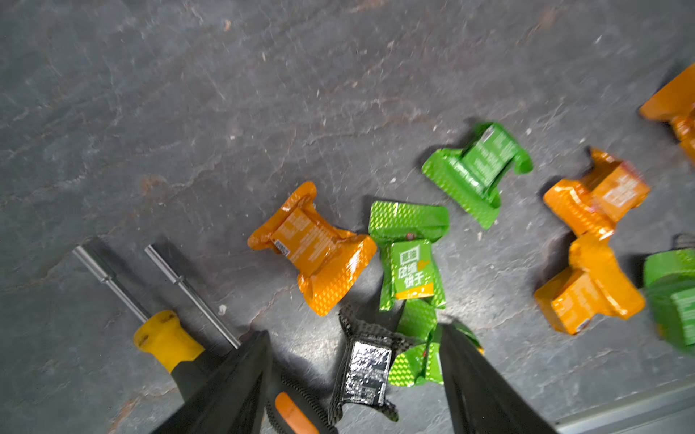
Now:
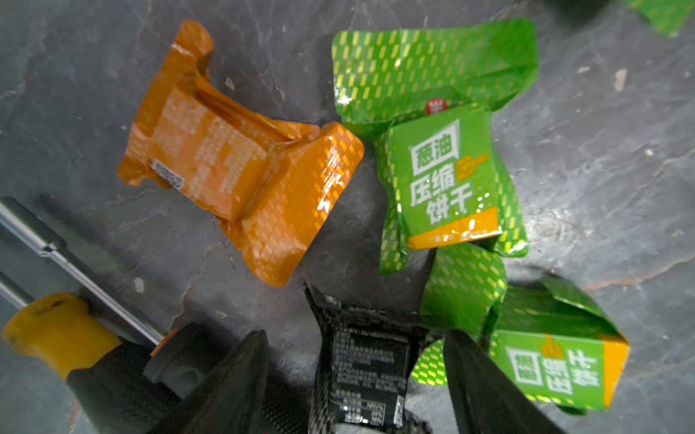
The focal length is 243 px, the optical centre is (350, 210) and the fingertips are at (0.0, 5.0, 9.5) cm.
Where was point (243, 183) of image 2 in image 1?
[319, 257]
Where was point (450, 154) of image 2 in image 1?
[415, 258]
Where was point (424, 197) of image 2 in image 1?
[403, 275]
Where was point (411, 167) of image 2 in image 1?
[399, 261]
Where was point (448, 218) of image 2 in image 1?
[413, 285]
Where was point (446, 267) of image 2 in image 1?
[410, 311]
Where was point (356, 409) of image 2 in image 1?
[358, 393]
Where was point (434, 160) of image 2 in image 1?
[409, 259]
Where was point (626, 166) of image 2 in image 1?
[484, 271]
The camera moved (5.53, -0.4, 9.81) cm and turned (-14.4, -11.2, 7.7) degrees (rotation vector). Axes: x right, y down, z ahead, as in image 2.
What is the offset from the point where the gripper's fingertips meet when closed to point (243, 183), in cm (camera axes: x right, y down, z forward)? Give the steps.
In image 1: (319, 257)
Lens distortion: small
Without the rotation = (319, 257) rotated by (14.4, 11.2, -7.7) degrees = (369, 196)
Parallax in x = 369 - 243 = 126 px
Pixels from centre = 369 - 350 = 19 px
Depth = (focal length * move right - pixels from centre * move ahead) / parallax = (243 * 5.53 - 19 * 9.81) / 126 = (1343.79 - 186.39) / 126 = 1157.4 / 126 = 9.2 cm
Right of the camera = (x - centre x) * depth / focal length = (243 - 350) * 9.2 / 243 = -4.1 cm
Down from the camera = (y - centre y) * depth / focal length = (183 - 210) * 9.2 / 243 = -1.0 cm
From the fingertips = (right, down, depth) - fingertips = (-4.1, -1.0, 9.2) - (0.0, 5.0, 9.5) = (-4.1, -6.0, -0.3) cm
Between the fingers? no
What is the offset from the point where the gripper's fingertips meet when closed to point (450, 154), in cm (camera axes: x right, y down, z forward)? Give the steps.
In image 1: (415, 258)
Lens distortion: small, but non-square pixels can throw off triangulation
Depth by eye ≈ 8.0 cm
Right of the camera = (x - centre x) * depth / focal length = (450 - 350) * 8.0 / 243 = 3.3 cm
Down from the camera = (y - centre y) * depth / focal length = (154 - 210) * 8.0 / 243 = -1.8 cm
From the fingertips = (right, down, depth) - fingertips = (3.3, -1.8, 8.0) - (0.0, 5.0, 9.5) = (3.3, -6.8, -1.5) cm
Between the fingers? no
